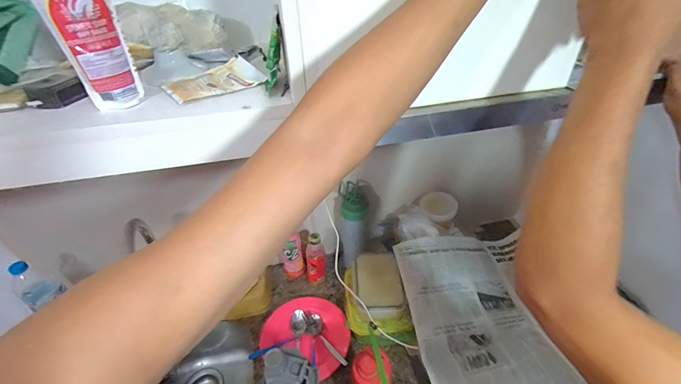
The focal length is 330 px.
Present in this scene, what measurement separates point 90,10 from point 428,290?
2.543 ft

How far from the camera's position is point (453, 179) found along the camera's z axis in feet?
3.306

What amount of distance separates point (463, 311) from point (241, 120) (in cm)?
67.1

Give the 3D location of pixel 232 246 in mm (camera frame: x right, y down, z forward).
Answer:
(-77, 39, 235)

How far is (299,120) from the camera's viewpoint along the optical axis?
11.42 inches

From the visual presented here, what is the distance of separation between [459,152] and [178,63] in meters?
0.741

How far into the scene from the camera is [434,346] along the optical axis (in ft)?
2.389

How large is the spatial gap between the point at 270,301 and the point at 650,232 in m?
0.901

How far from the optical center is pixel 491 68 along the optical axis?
44.3cm

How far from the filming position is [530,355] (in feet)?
2.365

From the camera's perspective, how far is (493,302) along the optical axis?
2.661 feet

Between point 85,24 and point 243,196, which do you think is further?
point 85,24

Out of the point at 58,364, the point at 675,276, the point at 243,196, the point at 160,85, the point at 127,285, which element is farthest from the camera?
the point at 675,276

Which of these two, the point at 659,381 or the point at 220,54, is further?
the point at 220,54

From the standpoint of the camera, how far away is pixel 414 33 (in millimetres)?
286

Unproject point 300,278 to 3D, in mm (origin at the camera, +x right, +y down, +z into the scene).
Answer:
(-118, 256, 974)

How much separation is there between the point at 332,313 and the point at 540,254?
24.07 inches

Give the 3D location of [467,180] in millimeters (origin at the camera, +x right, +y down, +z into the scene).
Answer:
(389, -36, 1010)

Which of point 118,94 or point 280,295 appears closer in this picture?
point 118,94

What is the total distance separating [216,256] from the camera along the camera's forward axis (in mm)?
232

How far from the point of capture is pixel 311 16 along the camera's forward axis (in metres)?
0.353

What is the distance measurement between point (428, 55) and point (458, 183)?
2.569 ft

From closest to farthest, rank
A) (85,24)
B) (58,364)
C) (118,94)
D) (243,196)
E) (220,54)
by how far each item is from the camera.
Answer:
(58,364)
(243,196)
(85,24)
(118,94)
(220,54)
